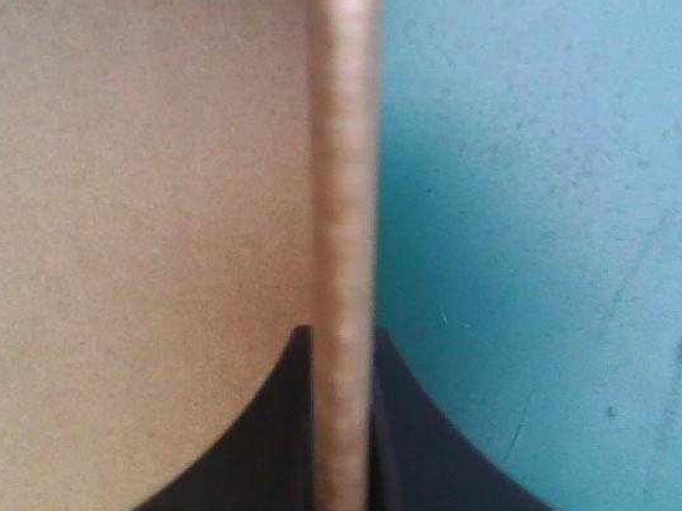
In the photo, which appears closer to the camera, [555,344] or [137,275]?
[137,275]

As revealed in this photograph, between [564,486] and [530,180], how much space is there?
0.426ft

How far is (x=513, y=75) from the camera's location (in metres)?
0.268

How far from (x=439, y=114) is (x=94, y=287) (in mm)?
170

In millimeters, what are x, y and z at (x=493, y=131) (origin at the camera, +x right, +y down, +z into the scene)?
(67, -54, 272)

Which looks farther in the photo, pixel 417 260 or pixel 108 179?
pixel 417 260

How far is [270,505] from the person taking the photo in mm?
67

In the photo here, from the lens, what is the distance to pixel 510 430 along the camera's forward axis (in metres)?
0.281

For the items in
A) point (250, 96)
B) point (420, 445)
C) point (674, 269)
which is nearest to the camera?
point (420, 445)

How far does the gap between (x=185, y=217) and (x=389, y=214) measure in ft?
0.460

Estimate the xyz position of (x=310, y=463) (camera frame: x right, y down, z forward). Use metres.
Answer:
(-0.004, 0.025, 0.078)

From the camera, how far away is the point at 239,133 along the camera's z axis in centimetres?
15.3

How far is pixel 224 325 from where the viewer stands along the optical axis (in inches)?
6.54

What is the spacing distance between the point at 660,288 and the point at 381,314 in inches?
4.57

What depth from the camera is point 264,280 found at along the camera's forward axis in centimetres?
16.2

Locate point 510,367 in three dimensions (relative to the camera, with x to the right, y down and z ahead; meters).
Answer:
(0.073, 0.048, 0.279)

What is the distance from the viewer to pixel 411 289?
287mm

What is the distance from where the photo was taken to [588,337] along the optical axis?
0.887ft

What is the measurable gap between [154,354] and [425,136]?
0.528 ft

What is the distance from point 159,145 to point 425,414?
101 millimetres

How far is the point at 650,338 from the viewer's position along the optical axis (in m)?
0.264

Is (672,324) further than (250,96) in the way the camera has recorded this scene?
Yes

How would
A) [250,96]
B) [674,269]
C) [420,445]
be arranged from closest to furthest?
1. [420,445]
2. [250,96]
3. [674,269]
